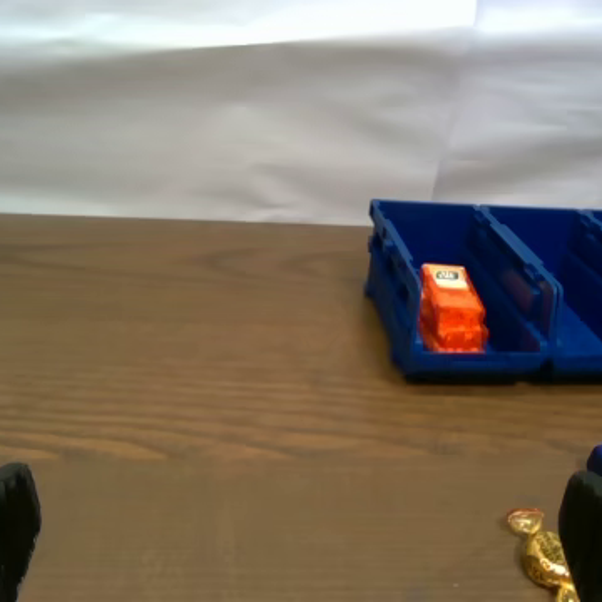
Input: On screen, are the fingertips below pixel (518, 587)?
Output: No.
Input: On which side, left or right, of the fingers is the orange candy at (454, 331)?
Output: My answer: right.
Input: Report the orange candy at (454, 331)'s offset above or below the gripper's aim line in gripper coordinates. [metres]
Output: The up/down move of the end effector in its own frame that lines it up with the orange candy at (454, 331) is 0.127 metres down.
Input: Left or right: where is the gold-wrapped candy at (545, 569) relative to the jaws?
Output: Going by the photo, right.
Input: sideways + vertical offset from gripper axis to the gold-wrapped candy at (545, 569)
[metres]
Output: It's 0.121 metres to the right and 0.163 metres down in the gripper's frame.
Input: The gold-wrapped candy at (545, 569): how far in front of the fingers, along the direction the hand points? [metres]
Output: 0.116 metres from the fingertips.
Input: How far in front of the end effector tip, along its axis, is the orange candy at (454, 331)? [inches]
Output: Roughly 11.4 inches.
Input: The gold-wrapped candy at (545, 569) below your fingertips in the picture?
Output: Yes.
